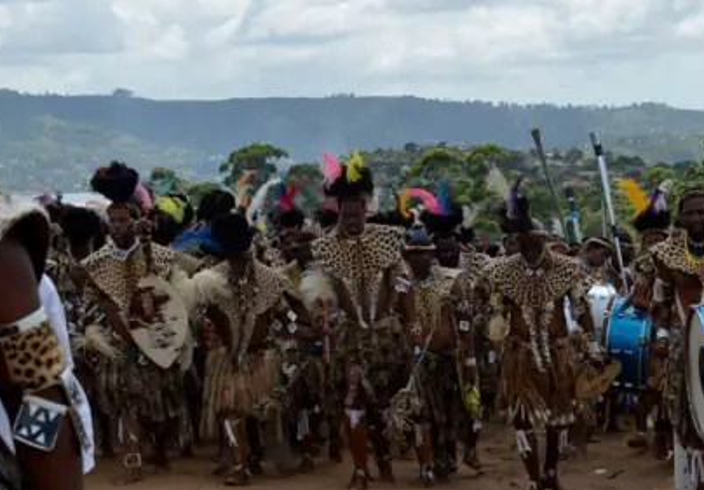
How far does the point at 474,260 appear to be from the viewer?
39.7ft

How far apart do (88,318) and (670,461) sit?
4.59m

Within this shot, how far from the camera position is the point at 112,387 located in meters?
10.2

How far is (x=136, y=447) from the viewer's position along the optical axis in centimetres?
1023

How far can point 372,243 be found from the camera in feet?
30.8

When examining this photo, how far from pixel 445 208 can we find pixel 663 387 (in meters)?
2.15

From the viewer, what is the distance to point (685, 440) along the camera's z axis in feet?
26.3

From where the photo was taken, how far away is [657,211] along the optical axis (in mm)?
9814

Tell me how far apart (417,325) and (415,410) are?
0.60 metres

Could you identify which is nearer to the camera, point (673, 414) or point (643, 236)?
point (673, 414)

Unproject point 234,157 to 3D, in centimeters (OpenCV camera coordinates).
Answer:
(-416, -308, 4759)

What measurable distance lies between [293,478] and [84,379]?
1.85 metres

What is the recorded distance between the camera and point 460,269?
34.2 ft

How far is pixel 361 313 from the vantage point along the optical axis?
31.2 feet

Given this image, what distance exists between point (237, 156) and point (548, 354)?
1575 inches

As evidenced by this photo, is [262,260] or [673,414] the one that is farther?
[262,260]

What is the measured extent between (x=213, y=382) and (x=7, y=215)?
7687 millimetres

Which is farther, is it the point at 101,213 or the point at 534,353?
the point at 101,213

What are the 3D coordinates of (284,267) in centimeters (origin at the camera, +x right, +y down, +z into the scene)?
(-52, 17, 1035)

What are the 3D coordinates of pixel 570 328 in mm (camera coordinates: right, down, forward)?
(1536, 588, 9565)

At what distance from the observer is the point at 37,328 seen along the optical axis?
2516 millimetres
